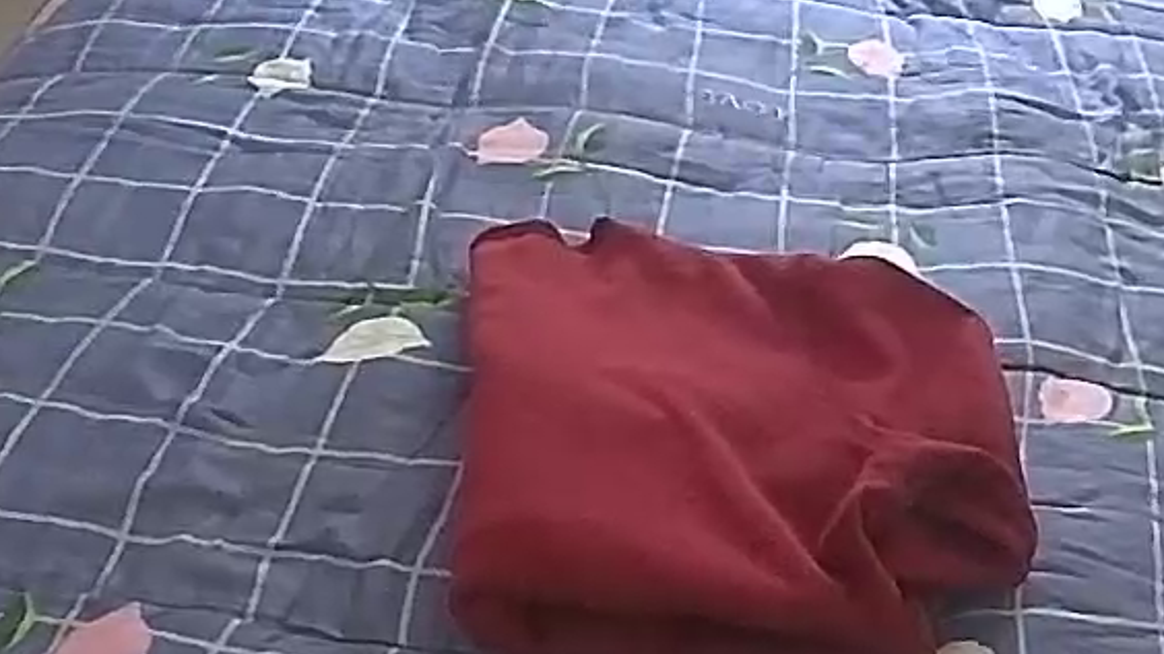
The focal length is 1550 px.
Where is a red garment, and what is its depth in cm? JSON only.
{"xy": [717, 461], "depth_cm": 63.1}
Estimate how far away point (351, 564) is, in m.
0.648
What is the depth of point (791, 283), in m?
0.733
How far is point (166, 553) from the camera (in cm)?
64.8
